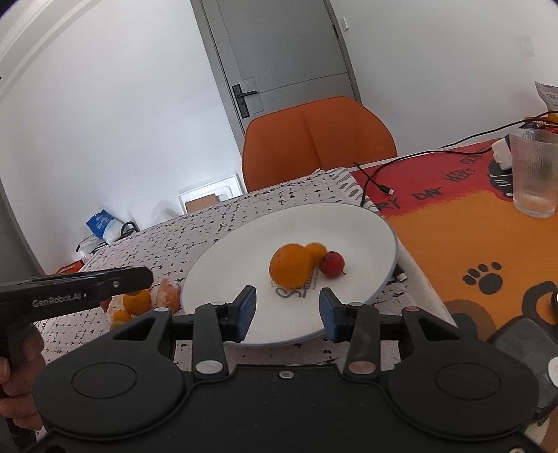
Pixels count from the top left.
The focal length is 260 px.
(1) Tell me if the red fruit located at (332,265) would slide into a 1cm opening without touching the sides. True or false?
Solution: false
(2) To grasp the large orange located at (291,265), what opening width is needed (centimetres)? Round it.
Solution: around 4cm
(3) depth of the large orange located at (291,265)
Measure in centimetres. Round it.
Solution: around 23cm
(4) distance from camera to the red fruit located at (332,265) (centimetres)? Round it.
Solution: around 23cm
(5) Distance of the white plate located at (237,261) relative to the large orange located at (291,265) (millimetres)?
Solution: around 89mm
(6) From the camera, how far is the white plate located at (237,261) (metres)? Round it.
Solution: around 0.29m
